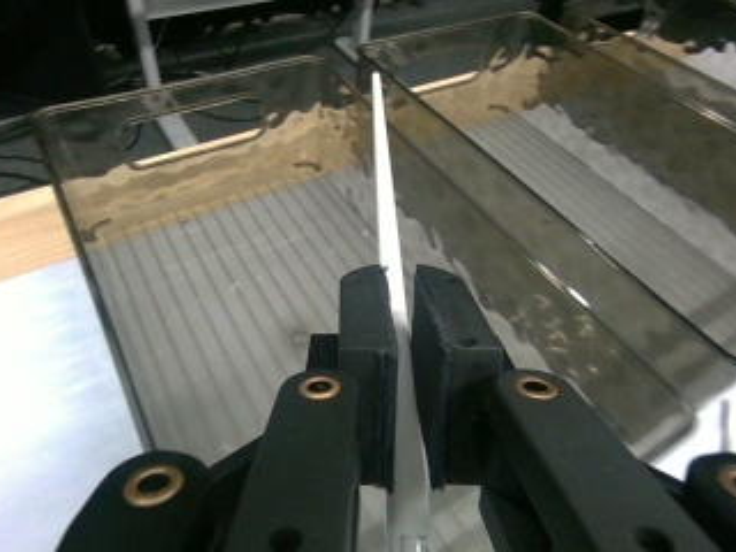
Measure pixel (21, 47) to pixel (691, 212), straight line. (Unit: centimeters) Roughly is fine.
~140 centimetres
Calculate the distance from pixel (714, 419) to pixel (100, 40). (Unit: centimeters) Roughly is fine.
~166 centimetres
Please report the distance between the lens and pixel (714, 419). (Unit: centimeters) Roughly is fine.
~25 centimetres
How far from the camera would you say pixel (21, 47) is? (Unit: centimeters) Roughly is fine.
~114 centimetres
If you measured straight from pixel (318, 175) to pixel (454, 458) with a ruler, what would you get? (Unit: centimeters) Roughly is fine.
~28 centimetres
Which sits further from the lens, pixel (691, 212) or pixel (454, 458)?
Pixel (691, 212)
